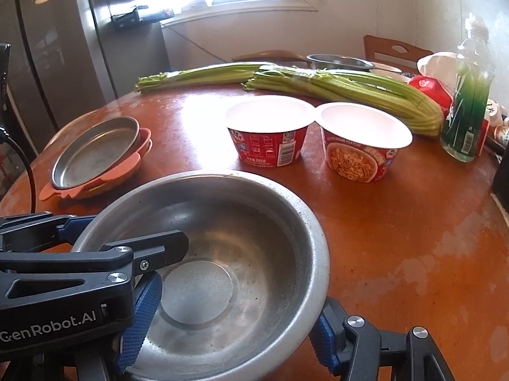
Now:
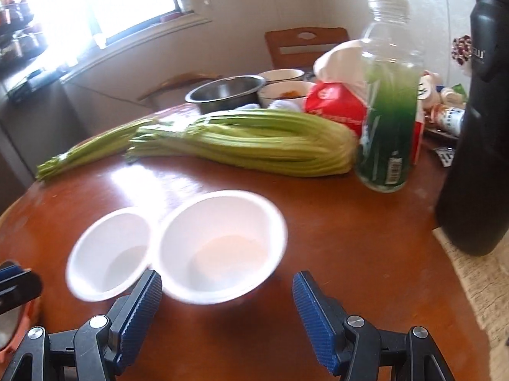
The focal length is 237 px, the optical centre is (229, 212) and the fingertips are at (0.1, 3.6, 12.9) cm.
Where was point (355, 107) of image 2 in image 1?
[443, 98]
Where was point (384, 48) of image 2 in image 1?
[471, 55]
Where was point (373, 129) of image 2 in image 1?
[457, 108]
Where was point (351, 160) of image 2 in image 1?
[439, 128]
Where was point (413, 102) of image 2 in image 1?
[484, 101]
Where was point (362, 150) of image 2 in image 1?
[447, 123]
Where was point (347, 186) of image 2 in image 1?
[432, 148]
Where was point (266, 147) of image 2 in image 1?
[381, 98]
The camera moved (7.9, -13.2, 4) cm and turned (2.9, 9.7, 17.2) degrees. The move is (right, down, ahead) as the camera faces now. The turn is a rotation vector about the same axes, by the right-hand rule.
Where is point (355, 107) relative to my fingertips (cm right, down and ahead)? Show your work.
In image 1: (443, 98)
Lens distortion: too large to triangulate
Depth by eye ≈ 25.5 cm
Right of the camera ≈ 16.4 cm
Down from the camera ≈ -13.7 cm
Offset = (right, down, depth) − fingertips = (16.4, -13.7, 25.5) − (0.1, 3.6, 12.9) = (16.3, -17.3, 12.6) cm
Between the fingers? no
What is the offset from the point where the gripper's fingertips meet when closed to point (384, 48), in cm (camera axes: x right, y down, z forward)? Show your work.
In image 1: (471, 55)
Lens distortion: too large to triangulate
Depth by eye ≈ 13.6 cm
Right of the camera ≈ 13.6 cm
Down from the camera ≈ -14.5 cm
Offset = (right, down, depth) − fingertips = (13.6, -14.5, 13.6) − (0.1, 3.6, 12.9) = (13.5, -18.1, 0.7) cm
Between the fingers? no
